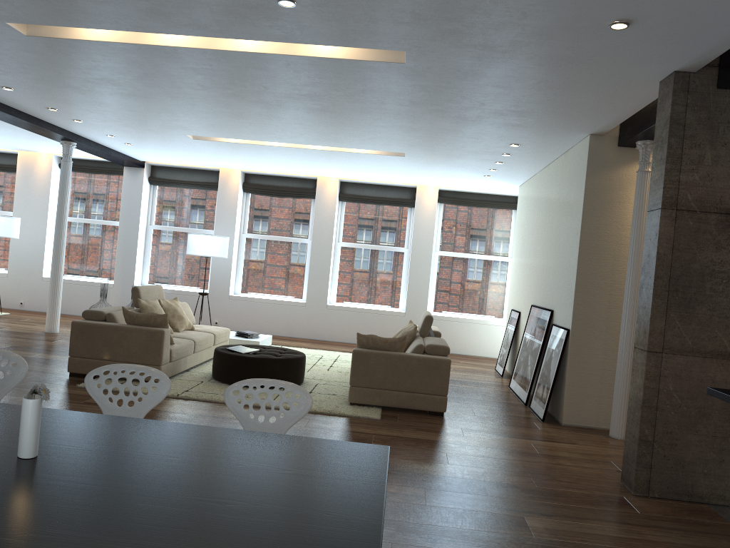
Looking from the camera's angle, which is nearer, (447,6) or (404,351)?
(447,6)

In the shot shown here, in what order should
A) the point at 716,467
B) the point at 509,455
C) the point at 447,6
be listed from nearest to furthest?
1. the point at 447,6
2. the point at 716,467
3. the point at 509,455

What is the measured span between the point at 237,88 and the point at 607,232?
3946mm

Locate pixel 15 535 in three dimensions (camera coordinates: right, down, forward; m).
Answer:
(-0.81, 0.61, 1.47)

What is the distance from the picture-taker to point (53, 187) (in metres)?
12.1

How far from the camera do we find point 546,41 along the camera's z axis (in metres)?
4.10

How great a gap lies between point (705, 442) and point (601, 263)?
242cm

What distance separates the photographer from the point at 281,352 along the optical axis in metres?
7.37

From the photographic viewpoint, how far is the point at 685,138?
174 inches

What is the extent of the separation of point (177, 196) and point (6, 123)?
11.8 feet

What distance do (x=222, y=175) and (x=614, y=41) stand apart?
29.1 ft

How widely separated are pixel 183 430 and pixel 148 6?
9.84 ft

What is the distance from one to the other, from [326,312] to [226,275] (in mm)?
2010

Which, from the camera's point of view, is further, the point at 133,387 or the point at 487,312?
the point at 487,312

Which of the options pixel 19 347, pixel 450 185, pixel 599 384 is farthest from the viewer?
pixel 450 185

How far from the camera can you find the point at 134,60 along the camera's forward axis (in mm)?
5380

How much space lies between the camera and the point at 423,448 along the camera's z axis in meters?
5.16

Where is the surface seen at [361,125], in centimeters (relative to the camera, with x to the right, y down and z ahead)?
(-4, -166, 707)

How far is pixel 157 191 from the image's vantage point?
12.2m

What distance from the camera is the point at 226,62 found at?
17.1 ft

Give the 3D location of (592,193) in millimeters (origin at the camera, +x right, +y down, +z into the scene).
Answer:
(2331, -828, 6469)

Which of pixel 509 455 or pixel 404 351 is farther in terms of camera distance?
pixel 404 351

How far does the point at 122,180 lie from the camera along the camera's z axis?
484 inches
